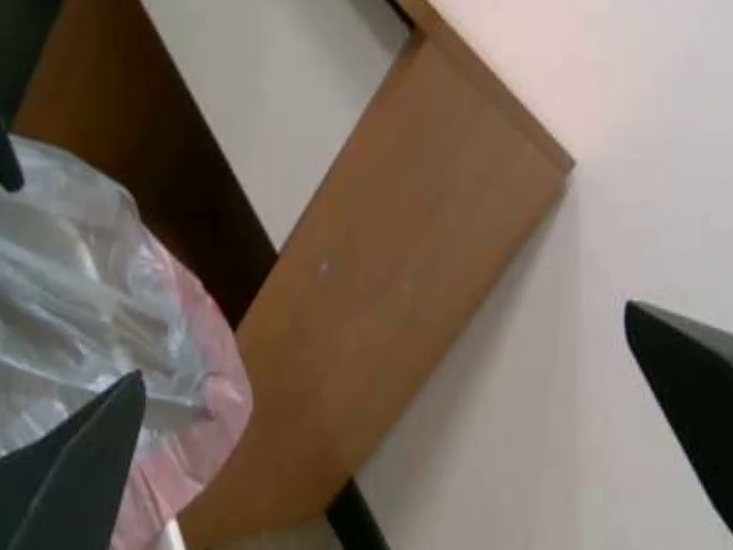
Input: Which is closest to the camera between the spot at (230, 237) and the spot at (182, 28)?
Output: spot at (182, 28)
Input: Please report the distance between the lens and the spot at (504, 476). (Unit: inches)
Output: 25.1
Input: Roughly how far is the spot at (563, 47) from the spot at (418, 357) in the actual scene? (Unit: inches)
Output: 11.5
